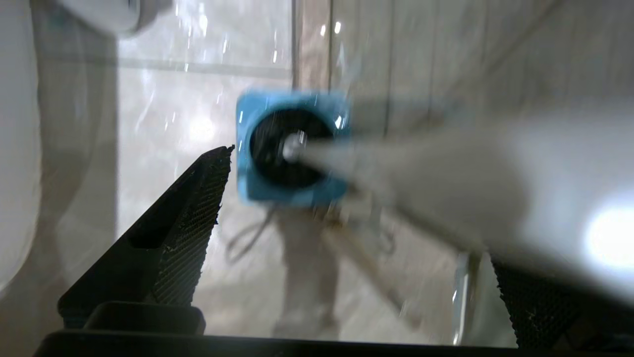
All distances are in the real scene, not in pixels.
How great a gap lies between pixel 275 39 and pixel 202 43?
9.4 cm

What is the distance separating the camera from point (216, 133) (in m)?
0.426

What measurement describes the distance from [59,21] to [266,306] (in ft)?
1.473

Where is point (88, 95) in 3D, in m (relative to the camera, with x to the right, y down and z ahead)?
(-0.277, -0.098, 0.384)

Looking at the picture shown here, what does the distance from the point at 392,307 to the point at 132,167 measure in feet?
1.484

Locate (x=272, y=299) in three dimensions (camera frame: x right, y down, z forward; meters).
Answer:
(-0.069, 0.185, 0.485)

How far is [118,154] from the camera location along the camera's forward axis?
1.313ft

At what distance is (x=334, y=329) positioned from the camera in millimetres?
520

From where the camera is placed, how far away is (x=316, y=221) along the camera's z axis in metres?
0.495

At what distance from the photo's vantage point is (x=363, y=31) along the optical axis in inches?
16.70

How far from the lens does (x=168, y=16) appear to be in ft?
1.292

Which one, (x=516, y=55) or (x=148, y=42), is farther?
(x=516, y=55)

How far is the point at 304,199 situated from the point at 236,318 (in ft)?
0.901

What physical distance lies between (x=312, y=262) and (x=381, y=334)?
18.5 centimetres

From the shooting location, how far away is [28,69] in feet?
1.170

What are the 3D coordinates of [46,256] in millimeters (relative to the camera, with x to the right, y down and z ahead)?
(-338, 98, 396)

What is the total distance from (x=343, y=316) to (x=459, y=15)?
1.623ft

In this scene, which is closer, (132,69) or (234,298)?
(132,69)

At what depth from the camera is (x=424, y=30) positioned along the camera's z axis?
45.6 centimetres

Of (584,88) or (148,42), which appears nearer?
(148,42)

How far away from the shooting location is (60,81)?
1.232ft
